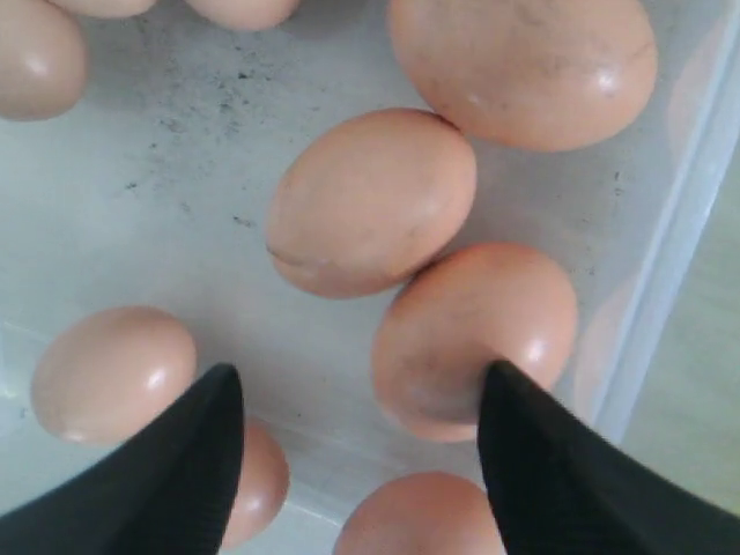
Q1. Looking at the image, how far left or right of the fingertips is the brown egg at [497, 301] in cm? Use signs: + is right.
A1. +2.9

Q2. So how far away from us is the brown egg at [497, 301] in this picture in cm?
A2. 12.3

